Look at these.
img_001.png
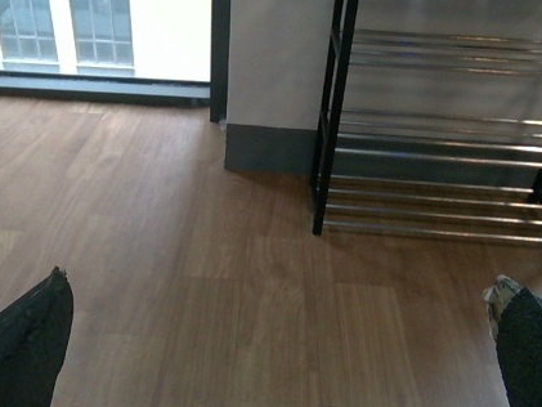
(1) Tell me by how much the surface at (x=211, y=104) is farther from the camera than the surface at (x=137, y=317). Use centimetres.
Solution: 55.5
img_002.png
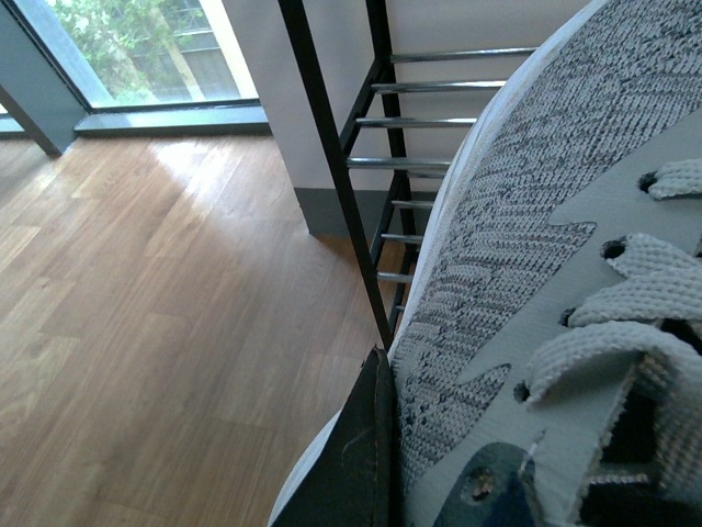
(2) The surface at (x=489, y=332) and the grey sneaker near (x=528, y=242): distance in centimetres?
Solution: 1.9
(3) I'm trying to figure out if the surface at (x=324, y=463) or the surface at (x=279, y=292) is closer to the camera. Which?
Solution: surface at (x=324, y=463)
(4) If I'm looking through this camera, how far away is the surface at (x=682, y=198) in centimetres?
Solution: 6.5
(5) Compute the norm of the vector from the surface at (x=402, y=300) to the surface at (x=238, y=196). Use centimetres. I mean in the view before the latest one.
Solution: 39.6
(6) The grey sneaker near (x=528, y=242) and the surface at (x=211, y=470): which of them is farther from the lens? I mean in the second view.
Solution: surface at (x=211, y=470)
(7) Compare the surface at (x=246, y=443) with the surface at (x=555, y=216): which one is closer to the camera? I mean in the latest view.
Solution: surface at (x=555, y=216)
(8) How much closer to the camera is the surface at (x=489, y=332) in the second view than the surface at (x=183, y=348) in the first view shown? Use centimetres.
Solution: 67.9
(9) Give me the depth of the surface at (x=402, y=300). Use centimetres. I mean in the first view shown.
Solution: 85.5
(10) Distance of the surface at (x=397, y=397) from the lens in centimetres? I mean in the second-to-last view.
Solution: 71.0
